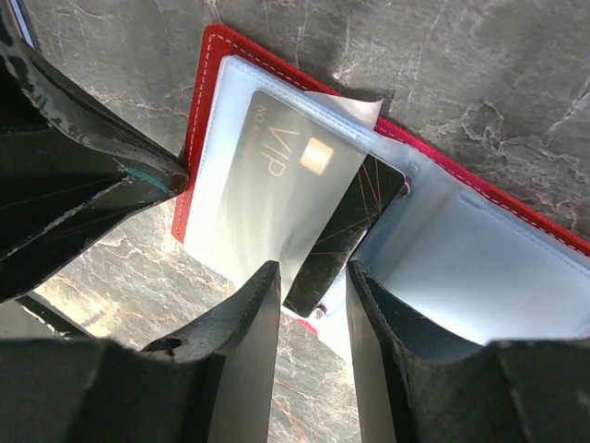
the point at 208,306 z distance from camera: 218mm
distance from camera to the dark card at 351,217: 134mm
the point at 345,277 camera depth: 149mm
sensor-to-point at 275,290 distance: 127mm
